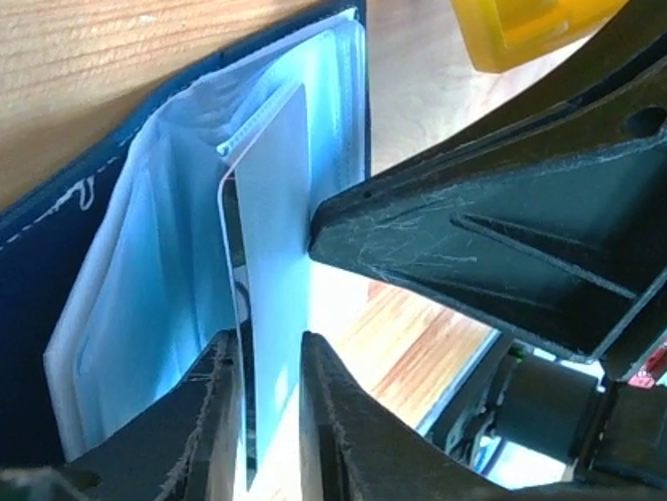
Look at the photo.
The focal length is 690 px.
The z-distance from the camera to the spot at x=359, y=242 is 17.8 centimeters.
Relative to the camera, the spot at x=271, y=164 sits at a depth of 15.4 centimeters.
The spot at x=295, y=500 and the spot at x=82, y=229 are 17.5 centimeters apart.
The vector from the spot at x=271, y=164 to the spot at x=482, y=247 has a length of 6.1 centimeters.
The distance from the camera to the spot at x=224, y=296 comes out to 15.3 centimeters.
